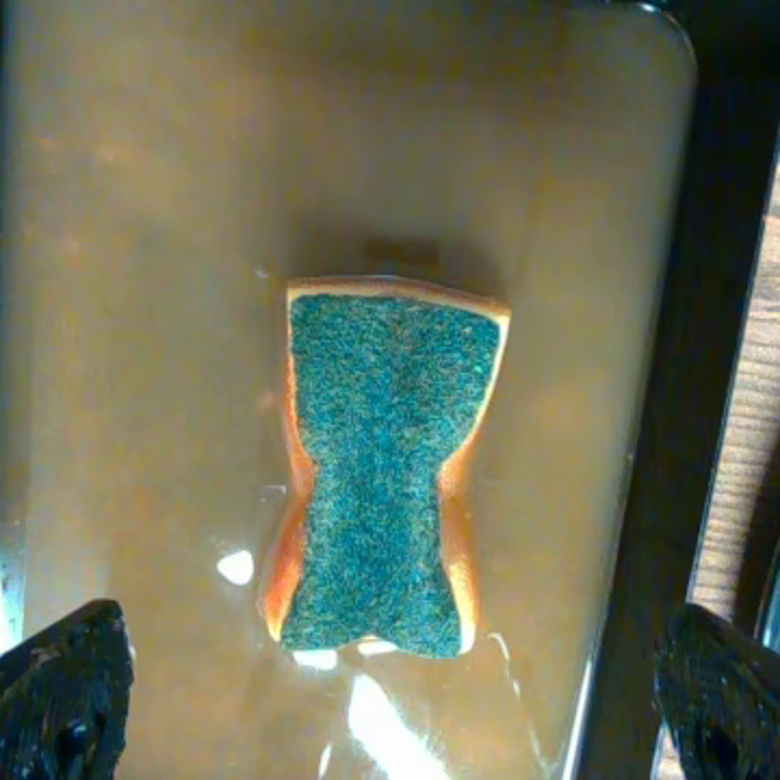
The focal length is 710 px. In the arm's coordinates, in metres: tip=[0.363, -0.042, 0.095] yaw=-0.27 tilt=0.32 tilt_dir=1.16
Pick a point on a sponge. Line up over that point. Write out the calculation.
Sponge: at (380, 469)
Spot straight below the gripper: (377, 493)
Error right in the picture ~ 0.001 m
Error up in the picture ~ 0.005 m
Picture right, in the arm's axes = (cos(yaw), sin(yaw)) = (cos(-0.27), sin(-0.27)) = (0.964, -0.267)
Picture up, in the arm's axes = (-sin(yaw), cos(yaw)) = (0.267, 0.964)
Move = error right * picture right + error up * picture up = 0.001 * (0.964, -0.267) + 0.005 * (0.267, 0.964) = (0.002, 0.005) m
New position = tip + move = (0.363, -0.042) + (0.002, 0.005) = (0.365, -0.037) m
Length of the move = sqrt(0.002**2 + 0.005**2) = 0.005 m
Already lined up (within 0.02 m)? 0.005 < 0.02, so yes
